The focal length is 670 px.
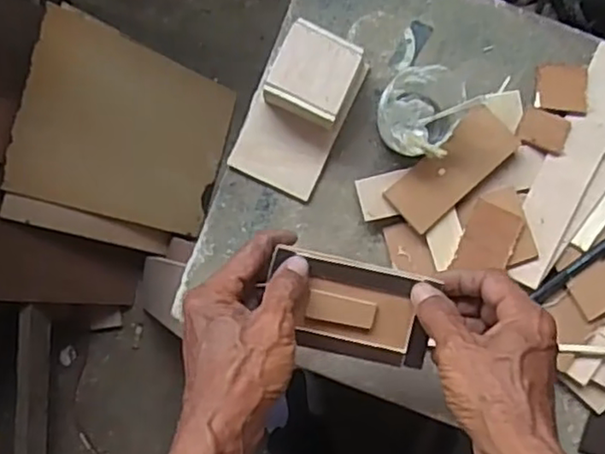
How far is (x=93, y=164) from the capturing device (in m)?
0.966

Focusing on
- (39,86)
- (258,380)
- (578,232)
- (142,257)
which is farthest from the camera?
(142,257)

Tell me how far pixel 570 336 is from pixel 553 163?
0.139 m

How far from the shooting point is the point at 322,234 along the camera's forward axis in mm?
556

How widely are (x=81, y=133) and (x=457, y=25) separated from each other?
0.585 metres

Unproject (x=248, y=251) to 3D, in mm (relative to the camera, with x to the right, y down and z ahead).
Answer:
(-34, 16, 425)

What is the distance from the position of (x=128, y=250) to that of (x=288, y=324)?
0.713m

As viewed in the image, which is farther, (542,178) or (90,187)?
(90,187)

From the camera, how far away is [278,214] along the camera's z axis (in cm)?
55.5

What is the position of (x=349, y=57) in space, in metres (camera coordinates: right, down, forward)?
(0.036, -0.131, 0.517)

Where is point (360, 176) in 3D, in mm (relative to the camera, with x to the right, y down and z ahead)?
(48, -42, 554)

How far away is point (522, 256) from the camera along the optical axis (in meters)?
0.525

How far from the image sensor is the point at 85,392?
111.3cm

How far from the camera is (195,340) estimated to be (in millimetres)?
389

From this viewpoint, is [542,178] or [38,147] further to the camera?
[38,147]

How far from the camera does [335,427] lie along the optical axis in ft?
3.443

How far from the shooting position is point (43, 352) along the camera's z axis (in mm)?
982

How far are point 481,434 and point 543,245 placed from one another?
21.4 cm

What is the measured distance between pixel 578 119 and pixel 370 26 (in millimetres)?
187

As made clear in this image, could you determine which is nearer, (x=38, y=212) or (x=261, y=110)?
(x=261, y=110)

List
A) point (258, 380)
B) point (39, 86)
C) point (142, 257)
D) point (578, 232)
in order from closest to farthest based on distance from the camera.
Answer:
point (258, 380), point (578, 232), point (39, 86), point (142, 257)

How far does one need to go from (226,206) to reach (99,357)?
672mm

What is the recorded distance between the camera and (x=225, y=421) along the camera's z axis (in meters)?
0.353
